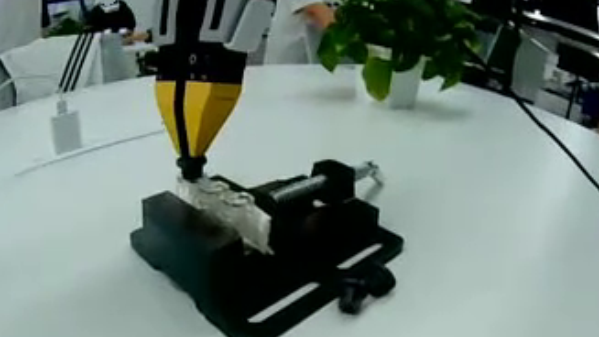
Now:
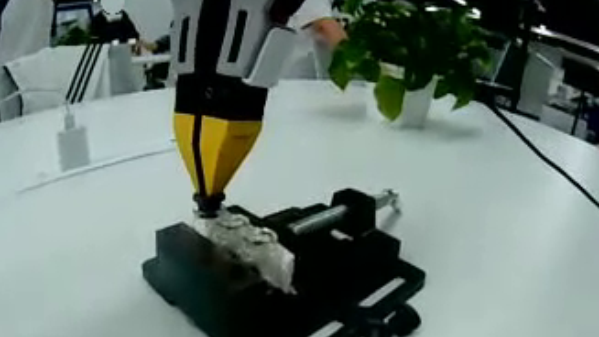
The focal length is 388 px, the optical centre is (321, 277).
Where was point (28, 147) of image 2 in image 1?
[22, 133]
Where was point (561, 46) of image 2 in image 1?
[556, 31]
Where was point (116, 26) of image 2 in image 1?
[112, 17]
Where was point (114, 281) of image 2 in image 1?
[104, 252]
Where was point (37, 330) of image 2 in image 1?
[30, 299]
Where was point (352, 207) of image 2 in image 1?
[332, 177]
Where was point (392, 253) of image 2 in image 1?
[371, 221]
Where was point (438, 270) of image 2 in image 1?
[419, 239]
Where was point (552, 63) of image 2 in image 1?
[546, 48]
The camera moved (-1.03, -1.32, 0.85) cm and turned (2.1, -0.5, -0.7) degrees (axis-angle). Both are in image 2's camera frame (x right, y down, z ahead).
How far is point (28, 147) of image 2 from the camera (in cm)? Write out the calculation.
Same point in image 1: (22, 133)
Lens distortion: too large to triangulate
Depth ≈ 48.0 cm
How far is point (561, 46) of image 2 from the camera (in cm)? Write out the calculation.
Same point in image 1: (556, 31)
Lens distortion: too large to triangulate
Depth ≈ 409.0 cm
